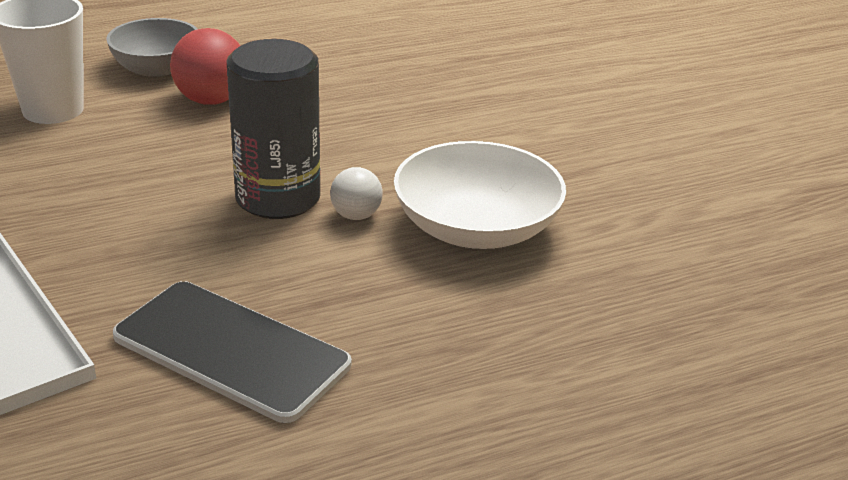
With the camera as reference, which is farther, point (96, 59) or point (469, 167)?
point (96, 59)

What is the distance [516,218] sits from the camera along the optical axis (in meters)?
0.858

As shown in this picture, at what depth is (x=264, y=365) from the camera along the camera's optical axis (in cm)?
69.9

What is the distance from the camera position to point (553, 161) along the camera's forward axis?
0.941 m

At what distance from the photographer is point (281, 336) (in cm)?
72.3

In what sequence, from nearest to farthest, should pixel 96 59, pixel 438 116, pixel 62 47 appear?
pixel 62 47, pixel 438 116, pixel 96 59

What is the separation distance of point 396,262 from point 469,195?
10.5cm

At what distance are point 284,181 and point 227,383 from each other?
7.74 inches

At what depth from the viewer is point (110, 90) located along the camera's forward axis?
1.015 meters

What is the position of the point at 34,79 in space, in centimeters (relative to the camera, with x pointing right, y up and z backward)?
(-32.4, 13.3, -93.0)

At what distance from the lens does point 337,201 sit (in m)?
0.835

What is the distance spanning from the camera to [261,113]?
79.6cm

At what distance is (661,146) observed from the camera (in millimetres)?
970

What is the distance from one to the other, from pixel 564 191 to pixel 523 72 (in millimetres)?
280

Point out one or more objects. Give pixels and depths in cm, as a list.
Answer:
- bowl (147, 42): 107.4 cm

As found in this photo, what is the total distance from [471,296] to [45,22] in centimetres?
46.5

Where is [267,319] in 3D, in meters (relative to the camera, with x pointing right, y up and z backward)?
(-0.103, -0.052, -0.737)

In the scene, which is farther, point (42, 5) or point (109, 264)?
point (42, 5)
